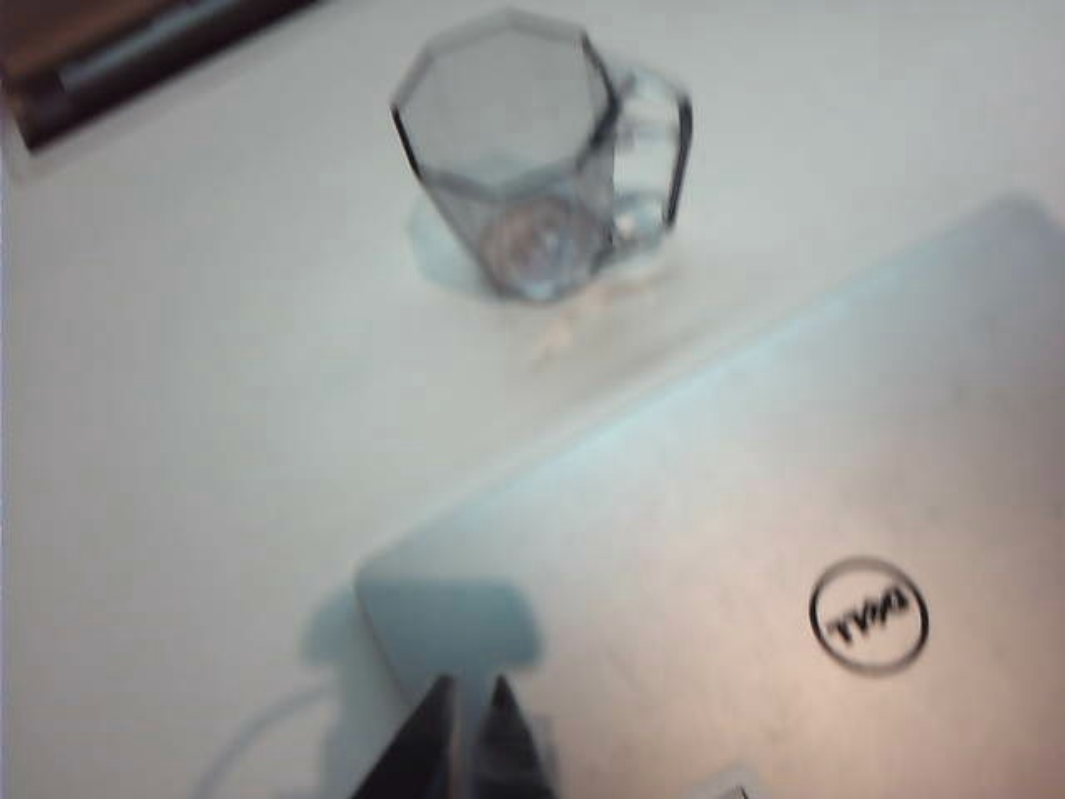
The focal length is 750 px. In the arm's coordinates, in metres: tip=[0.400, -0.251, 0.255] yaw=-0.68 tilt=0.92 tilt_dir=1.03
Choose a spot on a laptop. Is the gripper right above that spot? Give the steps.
Laptop: pixel (782, 583)
Spot straight below the gripper: (609, 719)
Gap right in the image ≈ 0.065 m
Gap up in the image ≈ 0.047 m
Image right, in the arm's axes = (cos(yaw), sin(yaw)) = (cos(-0.68), sin(-0.68)) = (0.778, -0.629)
Image up, in the arm's axes = (-sin(yaw), cos(yaw)) = (0.629, 0.778)
Move = gap right × image right + gap up × image up = 0.065 × (0.778, -0.629) + 0.047 × (0.629, 0.778) = (0.080, -0.004) m
Target = tip + move = (0.400, -0.251) + (0.080, -0.004) = (0.480, -0.255) m
Distance to move = √(0.080² + (-0.004)²) = 0.080 m
Lined up (within 0.02 m)? 0.080 ≥ 0.02, so no
